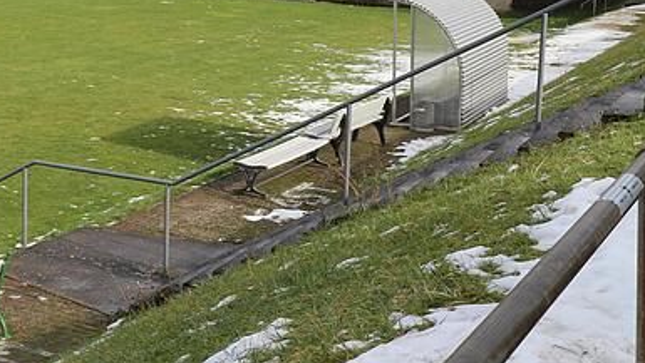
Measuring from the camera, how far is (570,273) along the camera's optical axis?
7.00 ft

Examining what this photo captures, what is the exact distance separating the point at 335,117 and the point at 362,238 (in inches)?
349

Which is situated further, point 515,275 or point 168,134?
point 168,134

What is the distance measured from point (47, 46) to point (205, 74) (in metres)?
6.25

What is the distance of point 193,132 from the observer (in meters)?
19.3

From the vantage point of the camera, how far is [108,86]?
24.0 m

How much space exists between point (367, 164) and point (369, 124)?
1.28 meters

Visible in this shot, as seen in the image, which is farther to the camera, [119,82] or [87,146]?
[119,82]

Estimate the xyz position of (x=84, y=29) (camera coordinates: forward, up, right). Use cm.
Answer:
(3363, 398, -622)

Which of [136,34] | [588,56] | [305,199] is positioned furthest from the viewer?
[136,34]

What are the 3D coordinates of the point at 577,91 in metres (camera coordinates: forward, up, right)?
(14.28, 1.00, 2.83)

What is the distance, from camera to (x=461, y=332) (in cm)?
477

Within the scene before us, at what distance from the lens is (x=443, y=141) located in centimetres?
1694

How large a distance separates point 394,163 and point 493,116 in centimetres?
251

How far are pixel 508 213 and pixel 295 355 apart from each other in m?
2.00

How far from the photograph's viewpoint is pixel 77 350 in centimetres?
932

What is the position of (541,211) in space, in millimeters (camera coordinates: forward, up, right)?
(6468, -151, 1102)

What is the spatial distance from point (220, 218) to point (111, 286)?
2666 millimetres

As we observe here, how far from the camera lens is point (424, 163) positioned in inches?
572

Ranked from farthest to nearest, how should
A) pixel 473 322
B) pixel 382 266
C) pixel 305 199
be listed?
pixel 305 199 → pixel 382 266 → pixel 473 322

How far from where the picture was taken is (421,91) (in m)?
18.3

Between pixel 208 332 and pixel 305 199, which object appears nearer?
pixel 208 332

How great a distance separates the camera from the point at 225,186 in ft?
50.4
